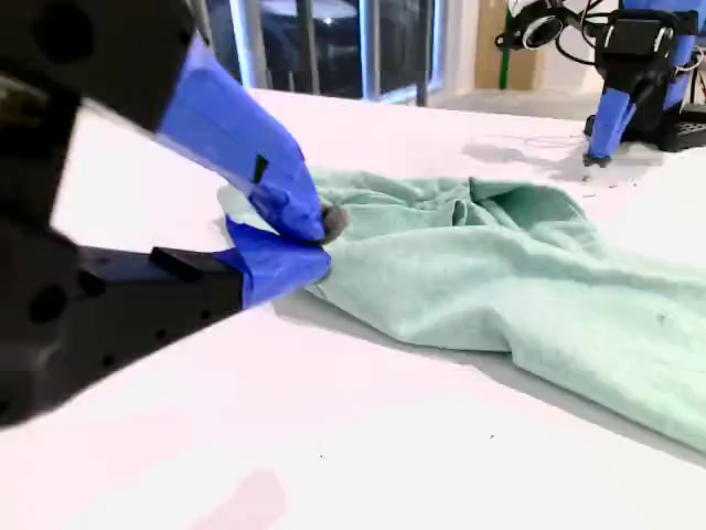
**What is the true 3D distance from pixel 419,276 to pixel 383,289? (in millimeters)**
roughly 16 millimetres

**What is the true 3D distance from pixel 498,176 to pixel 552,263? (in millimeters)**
roughly 183 millimetres

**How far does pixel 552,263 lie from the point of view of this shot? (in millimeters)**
roughly 182 millimetres

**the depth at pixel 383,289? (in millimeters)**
roughly 182 millimetres

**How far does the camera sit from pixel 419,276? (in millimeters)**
roughly 181 millimetres

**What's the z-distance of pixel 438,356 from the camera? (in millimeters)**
roughly 174 millimetres

